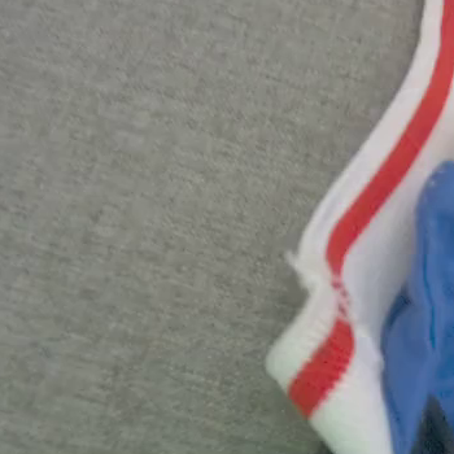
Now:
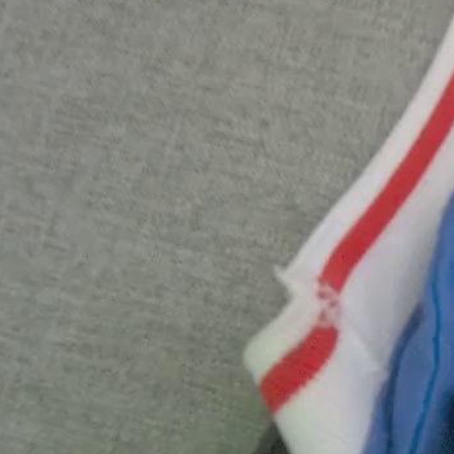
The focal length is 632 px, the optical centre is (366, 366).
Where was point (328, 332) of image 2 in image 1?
moved
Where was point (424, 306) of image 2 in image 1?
moved
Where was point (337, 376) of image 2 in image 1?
moved
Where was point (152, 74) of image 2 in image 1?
out of view
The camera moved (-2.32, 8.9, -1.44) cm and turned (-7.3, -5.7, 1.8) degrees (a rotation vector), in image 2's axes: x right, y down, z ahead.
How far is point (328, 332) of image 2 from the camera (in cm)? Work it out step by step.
Match in image 1: it moved, so can't triangulate
Depth ≈ 9.0 cm
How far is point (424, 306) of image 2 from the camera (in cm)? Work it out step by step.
Match in image 1: it moved, so can't triangulate
Depth ≈ 10.0 cm
